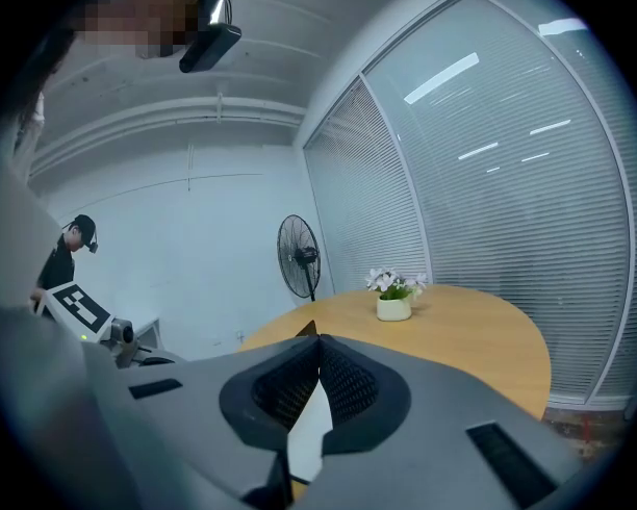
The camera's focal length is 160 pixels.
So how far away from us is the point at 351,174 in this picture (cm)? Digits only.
122.8
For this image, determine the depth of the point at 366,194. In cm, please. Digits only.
113.7
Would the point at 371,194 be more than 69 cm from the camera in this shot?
yes
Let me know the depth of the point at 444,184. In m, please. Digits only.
0.661
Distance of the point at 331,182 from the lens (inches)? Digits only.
57.6
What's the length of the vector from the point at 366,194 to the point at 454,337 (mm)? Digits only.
1078
